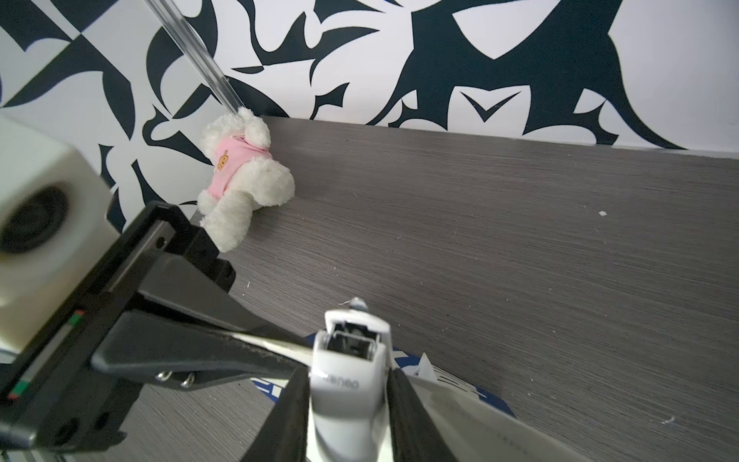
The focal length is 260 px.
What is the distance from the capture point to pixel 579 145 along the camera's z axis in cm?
38.7

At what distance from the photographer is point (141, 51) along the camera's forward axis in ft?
1.597

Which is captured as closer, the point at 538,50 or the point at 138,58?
the point at 538,50

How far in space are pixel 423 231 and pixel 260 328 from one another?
1.059ft

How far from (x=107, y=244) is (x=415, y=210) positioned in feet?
1.216

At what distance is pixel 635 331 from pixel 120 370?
1.375 feet

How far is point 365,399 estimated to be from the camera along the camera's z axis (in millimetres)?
78

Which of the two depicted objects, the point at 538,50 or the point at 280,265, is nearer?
the point at 538,50

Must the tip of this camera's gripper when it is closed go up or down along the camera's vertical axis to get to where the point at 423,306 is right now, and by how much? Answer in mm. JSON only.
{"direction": "down", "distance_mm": 42}

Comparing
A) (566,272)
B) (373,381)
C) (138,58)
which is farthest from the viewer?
(138,58)

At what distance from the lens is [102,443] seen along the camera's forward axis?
104 mm

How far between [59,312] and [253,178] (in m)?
0.330

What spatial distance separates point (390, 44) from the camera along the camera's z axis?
39.6cm

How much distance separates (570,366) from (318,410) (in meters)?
0.316

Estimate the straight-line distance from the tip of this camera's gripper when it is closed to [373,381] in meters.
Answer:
0.020

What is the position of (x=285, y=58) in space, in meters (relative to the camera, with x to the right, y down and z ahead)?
(-0.138, -0.310, 0.494)

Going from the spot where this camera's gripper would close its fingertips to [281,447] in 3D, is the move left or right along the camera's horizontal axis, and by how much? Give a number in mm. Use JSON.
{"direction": "left", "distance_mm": 19}

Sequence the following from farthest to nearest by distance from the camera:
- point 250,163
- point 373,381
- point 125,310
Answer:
point 250,163
point 125,310
point 373,381

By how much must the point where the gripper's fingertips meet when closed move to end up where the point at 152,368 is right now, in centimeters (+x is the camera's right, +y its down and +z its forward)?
(-7.9, -0.2, 0.4)

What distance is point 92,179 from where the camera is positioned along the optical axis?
0.073 m

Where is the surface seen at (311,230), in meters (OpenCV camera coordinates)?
(-0.085, -0.003, 0.468)

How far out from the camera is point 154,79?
0.514m

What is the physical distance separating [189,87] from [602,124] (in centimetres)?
75.8

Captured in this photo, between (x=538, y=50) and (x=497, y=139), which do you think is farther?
(x=497, y=139)

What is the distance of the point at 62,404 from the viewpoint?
0.088 meters

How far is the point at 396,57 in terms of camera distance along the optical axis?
410 mm

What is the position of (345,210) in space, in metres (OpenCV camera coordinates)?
(-0.024, -0.038, 0.467)
